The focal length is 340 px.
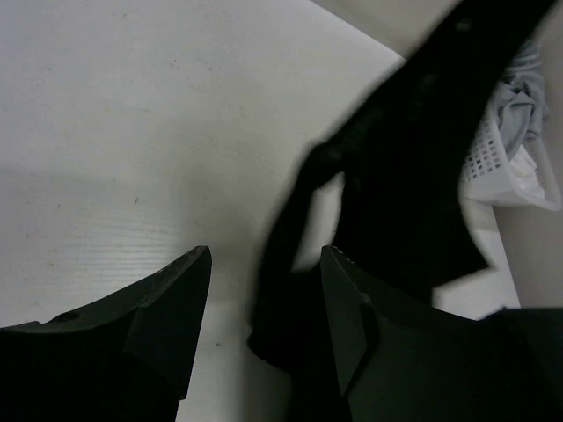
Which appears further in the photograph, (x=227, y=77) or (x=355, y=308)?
(x=227, y=77)

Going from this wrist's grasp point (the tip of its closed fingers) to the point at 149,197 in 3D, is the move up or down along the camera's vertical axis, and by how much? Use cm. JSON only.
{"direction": "up", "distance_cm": 3.2}

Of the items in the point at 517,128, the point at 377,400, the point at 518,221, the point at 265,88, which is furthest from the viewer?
the point at 518,221

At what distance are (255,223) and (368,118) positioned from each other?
0.166 metres

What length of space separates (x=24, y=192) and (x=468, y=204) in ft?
2.207

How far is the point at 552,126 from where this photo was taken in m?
0.684

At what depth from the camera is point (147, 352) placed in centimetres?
8.1

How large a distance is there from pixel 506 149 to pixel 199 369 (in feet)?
2.181

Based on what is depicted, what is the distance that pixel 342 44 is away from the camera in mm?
540

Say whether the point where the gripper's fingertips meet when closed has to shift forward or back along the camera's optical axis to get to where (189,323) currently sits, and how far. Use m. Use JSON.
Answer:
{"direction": "back", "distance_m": 0.031}

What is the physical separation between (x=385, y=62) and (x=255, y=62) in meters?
0.310

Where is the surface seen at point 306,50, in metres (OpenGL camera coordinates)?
(0.044, 0.232, -0.479)

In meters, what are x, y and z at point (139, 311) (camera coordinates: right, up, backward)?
(-0.031, -0.022, -0.079)

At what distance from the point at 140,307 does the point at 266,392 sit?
0.257 meters

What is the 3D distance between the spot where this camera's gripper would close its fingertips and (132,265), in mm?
158

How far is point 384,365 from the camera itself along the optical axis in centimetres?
6.5

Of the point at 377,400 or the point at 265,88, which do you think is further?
the point at 265,88

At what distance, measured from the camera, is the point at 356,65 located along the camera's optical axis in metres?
0.547

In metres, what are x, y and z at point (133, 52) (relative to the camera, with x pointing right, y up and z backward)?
(-0.133, 0.153, -0.318)

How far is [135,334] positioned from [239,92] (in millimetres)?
347

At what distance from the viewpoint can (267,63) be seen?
0.423m

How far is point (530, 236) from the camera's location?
69.1cm

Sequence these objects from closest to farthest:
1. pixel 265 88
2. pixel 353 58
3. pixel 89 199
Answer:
pixel 89 199 → pixel 265 88 → pixel 353 58

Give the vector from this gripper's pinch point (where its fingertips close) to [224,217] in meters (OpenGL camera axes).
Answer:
(-0.043, 0.015, -0.175)

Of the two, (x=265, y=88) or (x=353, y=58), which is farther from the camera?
(x=353, y=58)

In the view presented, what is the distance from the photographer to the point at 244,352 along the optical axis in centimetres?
29.8

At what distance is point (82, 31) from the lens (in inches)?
11.60
